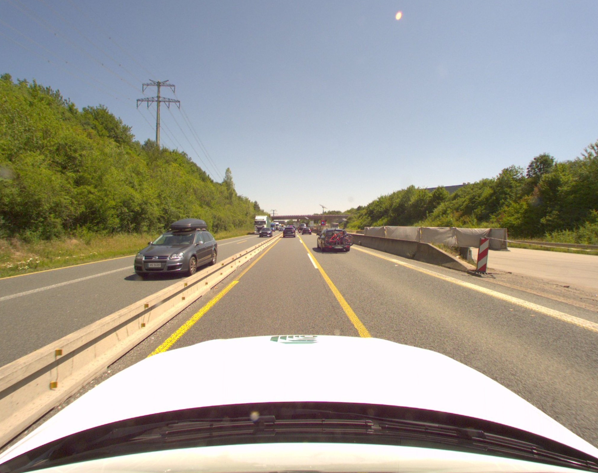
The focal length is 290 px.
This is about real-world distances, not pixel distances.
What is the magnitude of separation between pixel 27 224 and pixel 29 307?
1275cm

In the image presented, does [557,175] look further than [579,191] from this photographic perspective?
Yes

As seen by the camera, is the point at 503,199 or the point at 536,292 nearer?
the point at 536,292

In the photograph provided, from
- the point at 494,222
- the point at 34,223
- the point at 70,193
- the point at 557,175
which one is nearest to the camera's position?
the point at 34,223

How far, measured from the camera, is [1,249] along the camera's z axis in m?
12.2

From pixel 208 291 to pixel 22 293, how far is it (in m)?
4.51

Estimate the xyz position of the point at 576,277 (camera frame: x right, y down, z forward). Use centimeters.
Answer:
(975, 140, 1060)

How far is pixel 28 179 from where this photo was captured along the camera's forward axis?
13.5 metres

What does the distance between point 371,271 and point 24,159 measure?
1830 centimetres

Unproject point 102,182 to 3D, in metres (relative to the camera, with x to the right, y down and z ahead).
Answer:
(-13.35, -3.64, 19.08)

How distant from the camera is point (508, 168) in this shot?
1905 inches

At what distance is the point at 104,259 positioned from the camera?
48.5ft

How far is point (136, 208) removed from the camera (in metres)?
22.9

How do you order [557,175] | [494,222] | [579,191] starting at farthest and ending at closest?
[494,222] → [557,175] → [579,191]

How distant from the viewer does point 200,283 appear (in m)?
6.59

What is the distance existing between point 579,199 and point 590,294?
33.3m

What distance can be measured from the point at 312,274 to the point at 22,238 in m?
14.8

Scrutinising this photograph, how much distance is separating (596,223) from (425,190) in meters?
47.2

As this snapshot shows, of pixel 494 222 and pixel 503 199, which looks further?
pixel 503 199

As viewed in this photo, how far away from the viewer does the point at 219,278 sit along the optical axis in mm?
8115

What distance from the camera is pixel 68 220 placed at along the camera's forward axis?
17.4 meters

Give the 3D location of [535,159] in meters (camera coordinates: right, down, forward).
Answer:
(33.36, -10.76, 41.67)

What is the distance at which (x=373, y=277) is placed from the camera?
28.4 ft
